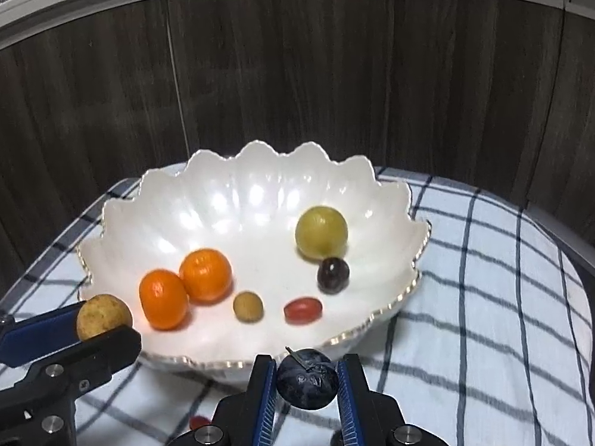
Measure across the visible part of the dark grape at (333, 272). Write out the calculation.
True span ≈ 2.9 cm
Endpoints: (333, 257), (333, 293)
Apparent span = 293 - 257 = 36 px
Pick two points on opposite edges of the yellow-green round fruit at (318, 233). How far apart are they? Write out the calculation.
True span ≈ 4.5 cm
Endpoints: (295, 233), (347, 233)
Apparent span = 347 - 295 = 52 px
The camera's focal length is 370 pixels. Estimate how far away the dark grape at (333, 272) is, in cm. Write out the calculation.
Distance = focal length · true span / apparent span = 370 · 2.9 / 36 = 29.8 cm
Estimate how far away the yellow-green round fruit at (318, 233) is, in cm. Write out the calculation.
Distance = focal length · true span / apparent span = 370 · 4.5 / 52 = 32.0 cm
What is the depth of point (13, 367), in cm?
11.6
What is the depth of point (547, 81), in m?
0.382
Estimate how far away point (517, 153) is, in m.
0.486
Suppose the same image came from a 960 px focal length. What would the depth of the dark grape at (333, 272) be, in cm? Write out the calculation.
Distance = focal length · true span / apparent span = 960 · 2.9 / 36 = 77.3 cm
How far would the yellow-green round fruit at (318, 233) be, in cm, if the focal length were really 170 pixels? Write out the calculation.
Distance = focal length · true span / apparent span = 170 · 4.5 / 52 = 14.7 cm
